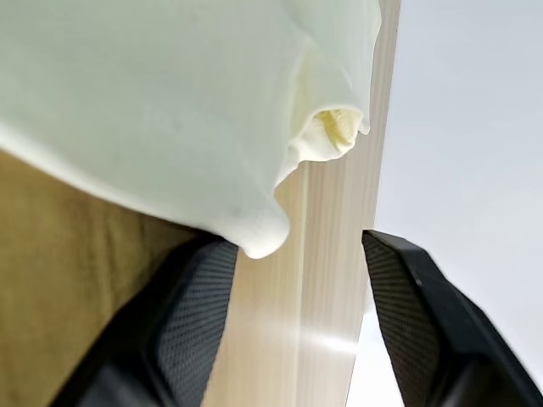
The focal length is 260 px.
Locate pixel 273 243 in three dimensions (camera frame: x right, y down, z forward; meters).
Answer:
(-0.001, 0.010, 0.098)

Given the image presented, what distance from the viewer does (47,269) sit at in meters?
0.065

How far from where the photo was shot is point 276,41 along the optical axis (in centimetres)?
11.3

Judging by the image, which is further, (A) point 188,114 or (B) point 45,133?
(A) point 188,114

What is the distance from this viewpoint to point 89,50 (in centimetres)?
6.6

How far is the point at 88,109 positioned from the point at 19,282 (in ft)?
0.149

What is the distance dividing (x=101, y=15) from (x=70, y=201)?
4.9cm

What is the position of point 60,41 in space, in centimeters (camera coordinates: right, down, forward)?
(-5.2, -4.3, 6.1)

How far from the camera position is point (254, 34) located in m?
0.105

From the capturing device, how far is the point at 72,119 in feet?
0.210

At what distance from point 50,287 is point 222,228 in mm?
47

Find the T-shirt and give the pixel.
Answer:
[170, 109]

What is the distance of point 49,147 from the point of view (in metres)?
0.062

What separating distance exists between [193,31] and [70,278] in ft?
0.275

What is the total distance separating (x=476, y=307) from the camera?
6.0cm

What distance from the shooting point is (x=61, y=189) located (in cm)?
6.5

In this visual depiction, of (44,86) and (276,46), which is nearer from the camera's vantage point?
(44,86)
